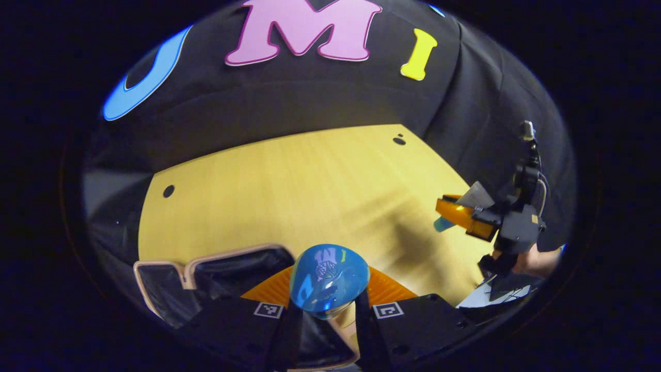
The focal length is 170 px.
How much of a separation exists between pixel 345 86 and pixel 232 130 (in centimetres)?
34.3

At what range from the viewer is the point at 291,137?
495 millimetres

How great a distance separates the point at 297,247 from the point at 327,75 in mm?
461

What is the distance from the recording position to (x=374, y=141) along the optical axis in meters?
0.55

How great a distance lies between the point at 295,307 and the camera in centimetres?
6.8

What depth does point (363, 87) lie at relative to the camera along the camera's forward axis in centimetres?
40.9

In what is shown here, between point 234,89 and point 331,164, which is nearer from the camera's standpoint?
point 234,89

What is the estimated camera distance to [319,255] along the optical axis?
98 mm

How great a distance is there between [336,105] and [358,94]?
79 millimetres

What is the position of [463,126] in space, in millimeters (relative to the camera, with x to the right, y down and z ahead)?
(665, -367, 597)

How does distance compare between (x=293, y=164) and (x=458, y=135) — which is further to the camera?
(x=458, y=135)

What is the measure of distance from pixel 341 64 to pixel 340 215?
42.8 cm

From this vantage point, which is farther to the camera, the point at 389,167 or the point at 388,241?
the point at 389,167

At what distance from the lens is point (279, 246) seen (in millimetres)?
282

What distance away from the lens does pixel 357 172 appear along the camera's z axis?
0.45 metres

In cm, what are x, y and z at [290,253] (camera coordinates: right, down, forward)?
(-7.9, 13.2, 27.6)

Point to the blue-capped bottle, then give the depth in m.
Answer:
(329, 278), 0.084 m

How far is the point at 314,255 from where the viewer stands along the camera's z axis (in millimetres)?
98
